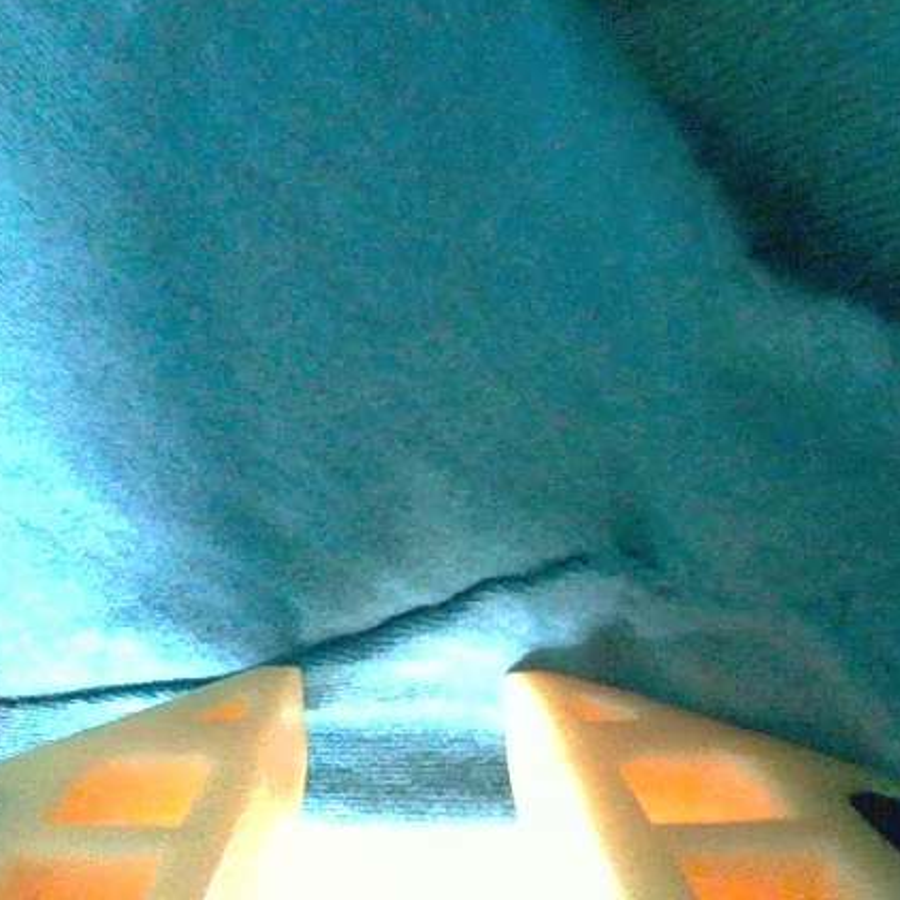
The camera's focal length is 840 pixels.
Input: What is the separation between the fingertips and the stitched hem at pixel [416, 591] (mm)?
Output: 18
